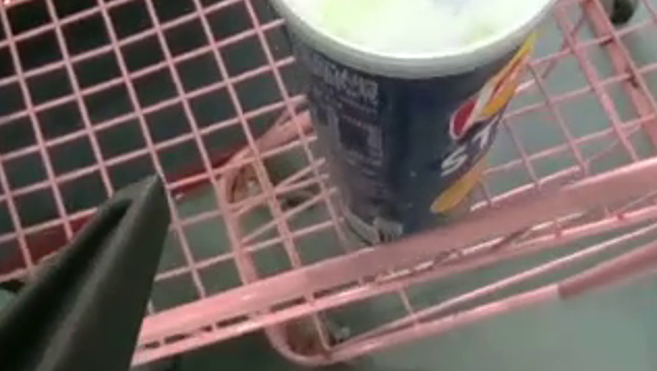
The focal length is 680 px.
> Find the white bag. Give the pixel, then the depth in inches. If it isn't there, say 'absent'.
absent
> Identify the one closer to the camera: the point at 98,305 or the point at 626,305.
I'd say the point at 98,305.
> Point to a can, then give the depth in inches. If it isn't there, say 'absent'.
407,48, 5.4 inches
